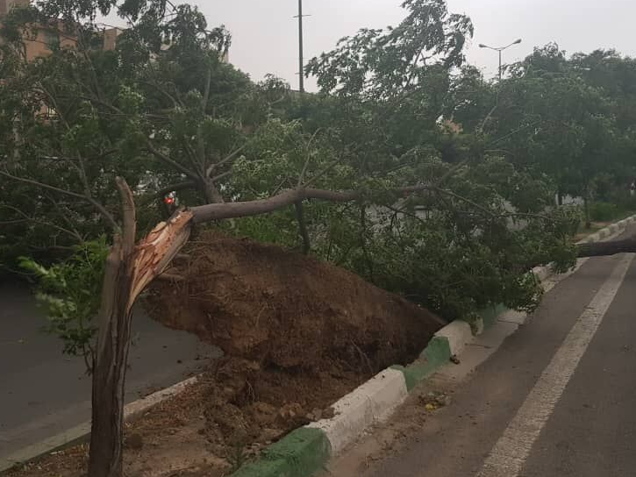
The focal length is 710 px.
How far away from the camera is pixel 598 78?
26.3m

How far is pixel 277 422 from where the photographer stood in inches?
194

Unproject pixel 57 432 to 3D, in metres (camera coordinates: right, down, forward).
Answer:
(-1.75, 1.31, 4.77)

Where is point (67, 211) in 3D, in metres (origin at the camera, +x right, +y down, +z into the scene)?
(-3.24, -0.35, 9.15)

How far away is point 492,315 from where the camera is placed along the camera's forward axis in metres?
8.65

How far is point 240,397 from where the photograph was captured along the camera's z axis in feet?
17.2

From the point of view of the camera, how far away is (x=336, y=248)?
7858mm

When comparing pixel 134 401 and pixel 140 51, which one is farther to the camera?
pixel 140 51

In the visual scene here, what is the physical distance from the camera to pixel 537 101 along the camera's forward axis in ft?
26.1

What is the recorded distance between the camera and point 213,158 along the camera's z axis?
28.0ft

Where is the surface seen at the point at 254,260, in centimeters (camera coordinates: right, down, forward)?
(-50, 18, 565)

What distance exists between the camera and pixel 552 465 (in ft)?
14.6

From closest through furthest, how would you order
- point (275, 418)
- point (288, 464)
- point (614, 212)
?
point (288, 464) → point (275, 418) → point (614, 212)

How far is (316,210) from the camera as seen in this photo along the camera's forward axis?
7.38 meters

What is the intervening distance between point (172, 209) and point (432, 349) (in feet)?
11.6

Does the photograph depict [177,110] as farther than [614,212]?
No

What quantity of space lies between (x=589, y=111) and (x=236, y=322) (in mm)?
5446

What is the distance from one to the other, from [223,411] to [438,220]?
375cm

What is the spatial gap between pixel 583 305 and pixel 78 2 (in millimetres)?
8276

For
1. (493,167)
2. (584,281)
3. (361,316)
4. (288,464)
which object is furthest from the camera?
(584,281)

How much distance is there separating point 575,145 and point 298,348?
4.36 m

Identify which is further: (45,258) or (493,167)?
(45,258)

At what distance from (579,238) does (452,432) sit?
56.7ft
